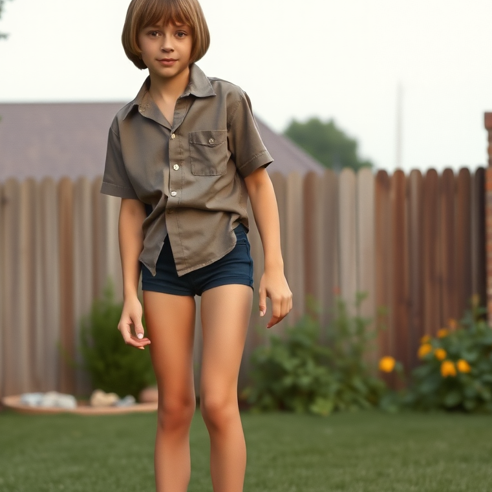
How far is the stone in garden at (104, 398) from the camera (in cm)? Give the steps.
Edge pixels: (90, 397), (119, 398)
True size ≈ 22.7 cm
Size in the image = √((119 − 90)² + (398 − 397)²) = 29 px
Focal length ≈ 830 px
Depth = focal length × true size / size in the image = 830 × 22.7 / 29 = 649.7 cm
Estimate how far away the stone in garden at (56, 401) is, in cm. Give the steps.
Edge pixels: (42, 398), (76, 401)
True size ≈ 27.3 cm
Size in the image = √((76 − 42)² + (401 − 398)²) = 34 px
Depth = focal length × true size / size in the image = 830 × 27.3 / 34 = 666.4 cm
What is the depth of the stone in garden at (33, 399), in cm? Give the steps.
Edge pixels: (20, 398), (43, 398)
True size ≈ 18.0 cm
Size in the image = 43 − 20 = 23 px
Depth = focal length × true size / size in the image = 830 × 18.0 / 23 = 649.6 cm
